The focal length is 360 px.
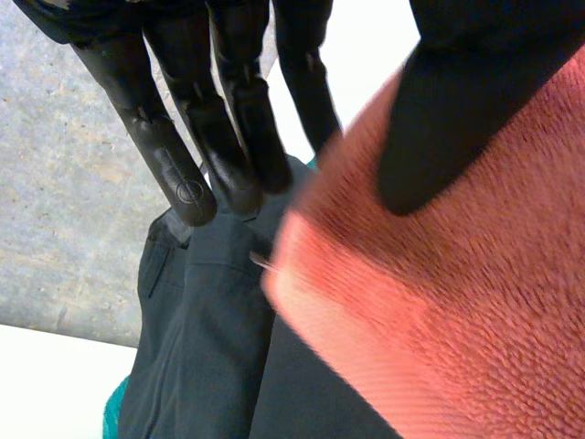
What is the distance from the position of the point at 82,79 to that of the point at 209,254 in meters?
0.39

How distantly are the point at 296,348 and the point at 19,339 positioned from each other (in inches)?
19.77

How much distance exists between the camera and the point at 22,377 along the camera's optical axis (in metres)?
0.43

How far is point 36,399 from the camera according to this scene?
409mm

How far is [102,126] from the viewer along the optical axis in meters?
0.49

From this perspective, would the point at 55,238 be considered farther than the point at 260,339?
Yes

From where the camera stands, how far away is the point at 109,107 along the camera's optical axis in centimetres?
49.0

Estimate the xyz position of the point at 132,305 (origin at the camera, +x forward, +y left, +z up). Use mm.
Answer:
(575, 258, -133)

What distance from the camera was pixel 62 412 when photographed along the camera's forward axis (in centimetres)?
40.5

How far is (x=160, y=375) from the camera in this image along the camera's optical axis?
0.28 metres

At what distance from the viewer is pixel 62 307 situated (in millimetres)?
533

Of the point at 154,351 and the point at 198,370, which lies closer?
the point at 198,370

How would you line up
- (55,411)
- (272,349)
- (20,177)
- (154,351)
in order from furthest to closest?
(20,177)
(55,411)
(154,351)
(272,349)

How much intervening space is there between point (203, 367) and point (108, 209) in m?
0.42

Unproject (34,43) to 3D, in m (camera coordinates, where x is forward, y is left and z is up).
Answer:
(0.439, 0.320, 0.221)

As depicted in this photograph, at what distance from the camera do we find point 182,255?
35.1 centimetres

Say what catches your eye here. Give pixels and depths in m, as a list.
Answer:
- dark garment (211, 347): 0.189 m

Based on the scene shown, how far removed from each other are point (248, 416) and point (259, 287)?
7.2 centimetres
